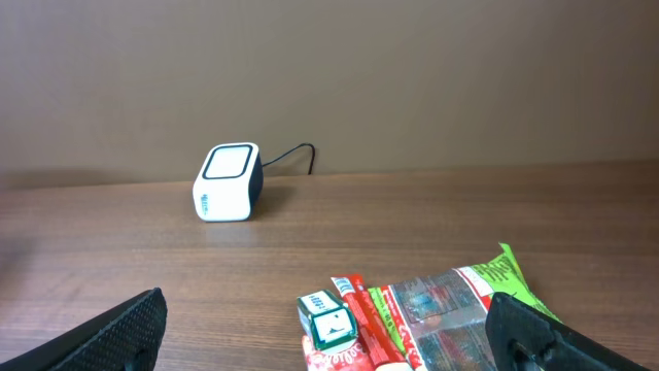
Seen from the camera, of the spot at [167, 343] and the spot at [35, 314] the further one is the spot at [35, 314].
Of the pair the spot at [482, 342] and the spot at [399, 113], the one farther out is the spot at [399, 113].
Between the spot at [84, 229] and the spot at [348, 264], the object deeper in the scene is the spot at [84, 229].
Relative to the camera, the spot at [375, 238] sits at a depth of 17.2 inches.
